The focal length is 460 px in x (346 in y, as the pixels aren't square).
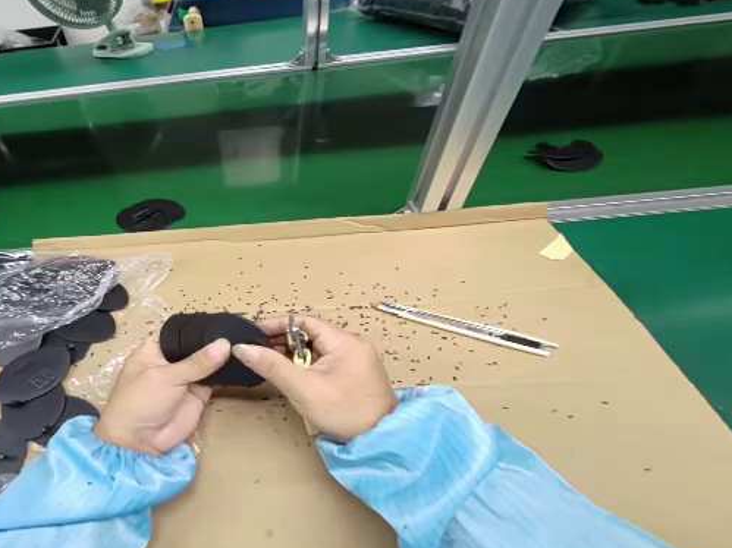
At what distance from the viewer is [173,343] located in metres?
0.31

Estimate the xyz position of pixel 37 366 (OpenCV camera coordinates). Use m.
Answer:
(-0.280, 0.110, 0.338)

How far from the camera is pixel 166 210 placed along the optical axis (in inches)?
21.31

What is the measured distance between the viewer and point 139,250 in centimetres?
45.0

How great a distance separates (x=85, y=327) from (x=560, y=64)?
4.355ft

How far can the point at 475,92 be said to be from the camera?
40.0 centimetres

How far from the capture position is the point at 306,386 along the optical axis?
0.28 metres

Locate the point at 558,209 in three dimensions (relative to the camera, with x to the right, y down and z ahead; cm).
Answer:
(17.8, -8.6, 54.7)

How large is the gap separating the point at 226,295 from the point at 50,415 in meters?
0.21

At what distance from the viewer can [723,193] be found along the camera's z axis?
0.60 m

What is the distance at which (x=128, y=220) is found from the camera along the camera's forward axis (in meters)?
0.51

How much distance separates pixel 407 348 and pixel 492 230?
0.660 ft

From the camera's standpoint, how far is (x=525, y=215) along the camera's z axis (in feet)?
1.79

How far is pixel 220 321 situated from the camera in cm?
30.8

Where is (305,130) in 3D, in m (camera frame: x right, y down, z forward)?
(-0.140, -0.442, 1.079)

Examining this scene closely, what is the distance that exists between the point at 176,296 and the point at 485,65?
35.6 centimetres
